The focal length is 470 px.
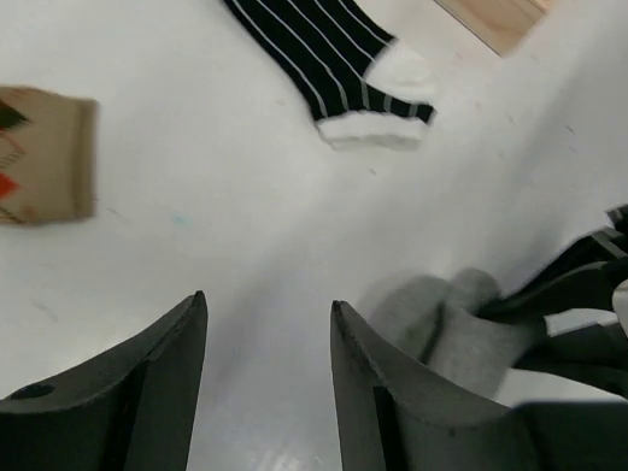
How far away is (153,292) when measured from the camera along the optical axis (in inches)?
10.24

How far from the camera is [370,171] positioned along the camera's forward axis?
12.46 inches

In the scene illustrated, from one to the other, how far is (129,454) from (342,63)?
11.49 inches

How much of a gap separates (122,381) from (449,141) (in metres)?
0.304

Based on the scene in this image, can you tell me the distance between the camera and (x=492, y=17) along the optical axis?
35.4 cm

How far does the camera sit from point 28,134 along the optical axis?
0.832 feet

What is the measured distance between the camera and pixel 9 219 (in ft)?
0.788

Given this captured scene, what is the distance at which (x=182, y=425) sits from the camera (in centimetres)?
11.3

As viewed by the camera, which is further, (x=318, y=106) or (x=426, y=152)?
(x=426, y=152)

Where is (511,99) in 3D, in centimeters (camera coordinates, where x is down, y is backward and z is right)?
(-10.2, -36.4, 14.8)

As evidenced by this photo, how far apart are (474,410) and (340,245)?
0.758 feet

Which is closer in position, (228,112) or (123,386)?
(123,386)

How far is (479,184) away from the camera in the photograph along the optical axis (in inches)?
13.26

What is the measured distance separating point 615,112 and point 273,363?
337 mm

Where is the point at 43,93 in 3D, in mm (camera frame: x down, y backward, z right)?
(-81, -261, -153)

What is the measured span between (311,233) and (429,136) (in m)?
0.114

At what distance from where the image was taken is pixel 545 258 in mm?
336

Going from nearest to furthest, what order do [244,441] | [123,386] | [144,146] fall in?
1. [123,386]
2. [244,441]
3. [144,146]

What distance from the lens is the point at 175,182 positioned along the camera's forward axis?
0.916 feet

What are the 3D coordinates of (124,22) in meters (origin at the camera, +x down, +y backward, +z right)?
(-0.136, -0.297, -0.120)

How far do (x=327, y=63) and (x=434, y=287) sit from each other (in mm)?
163

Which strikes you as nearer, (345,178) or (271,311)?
(271,311)

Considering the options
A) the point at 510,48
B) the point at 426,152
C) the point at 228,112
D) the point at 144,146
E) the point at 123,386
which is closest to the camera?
the point at 123,386
